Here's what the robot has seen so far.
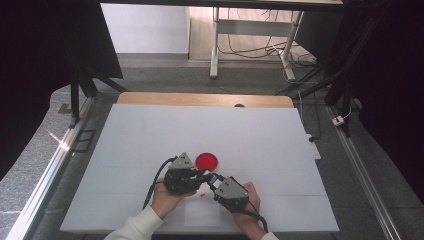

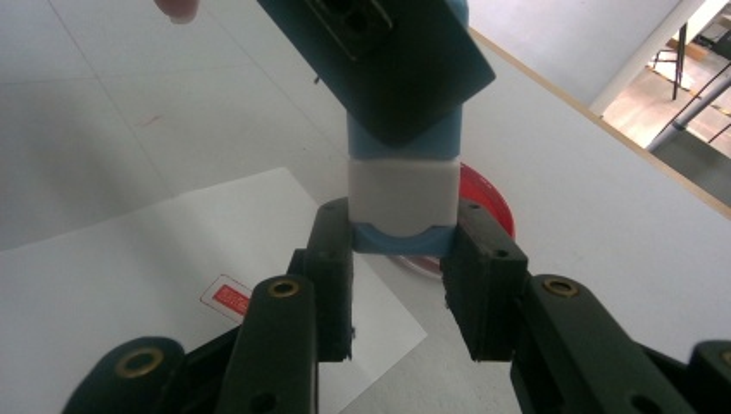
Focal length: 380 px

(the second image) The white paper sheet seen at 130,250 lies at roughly 13.6 cm from the camera.
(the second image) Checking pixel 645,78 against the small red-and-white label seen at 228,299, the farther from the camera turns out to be pixel 645,78.
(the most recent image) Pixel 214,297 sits 13.5 cm from the camera.
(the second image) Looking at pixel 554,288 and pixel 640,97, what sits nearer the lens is pixel 554,288.
